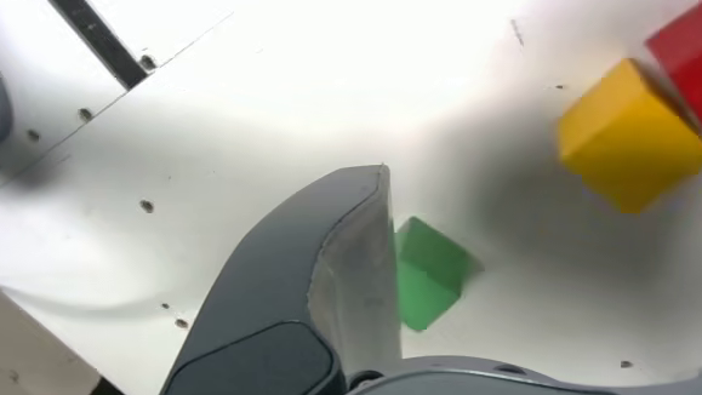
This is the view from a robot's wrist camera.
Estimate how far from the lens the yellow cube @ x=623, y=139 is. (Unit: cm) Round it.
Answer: About 18 cm from the camera.
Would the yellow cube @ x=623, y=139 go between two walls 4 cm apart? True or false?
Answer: False.
